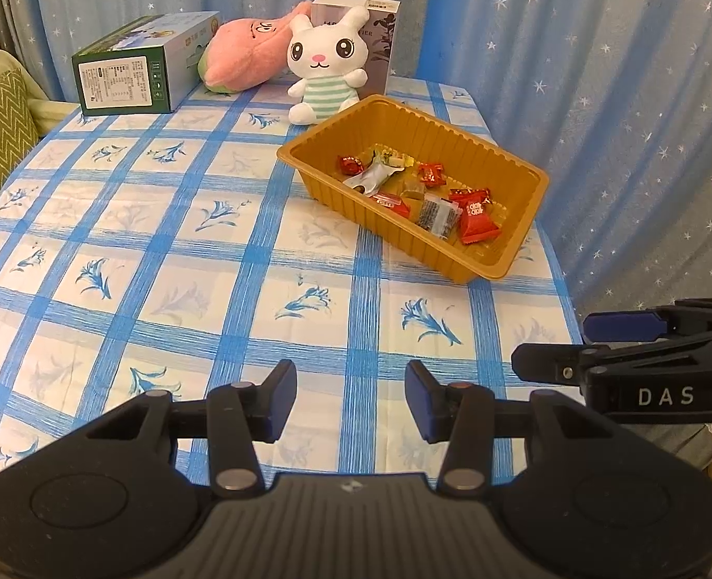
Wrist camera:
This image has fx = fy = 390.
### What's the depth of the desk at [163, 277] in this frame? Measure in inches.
The desk at [163, 277] sits about 14.5 in away.

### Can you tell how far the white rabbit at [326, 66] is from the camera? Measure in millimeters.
The white rabbit at [326, 66] sits about 490 mm away.

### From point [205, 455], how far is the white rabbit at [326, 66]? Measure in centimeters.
Just about 50.6 cm.

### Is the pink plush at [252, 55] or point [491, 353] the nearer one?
Point [491, 353] is nearer the lens.

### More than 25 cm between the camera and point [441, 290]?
Yep.

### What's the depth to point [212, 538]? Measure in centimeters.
Roughly 4.6 cm.

